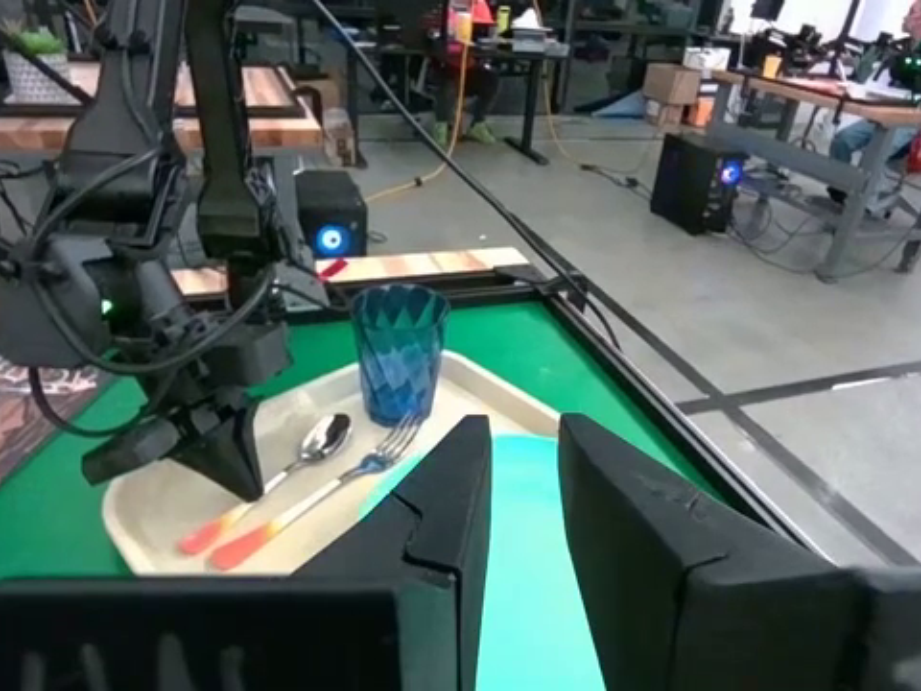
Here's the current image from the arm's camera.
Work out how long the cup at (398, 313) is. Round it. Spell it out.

Five inches.

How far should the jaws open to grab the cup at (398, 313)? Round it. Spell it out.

Three inches.

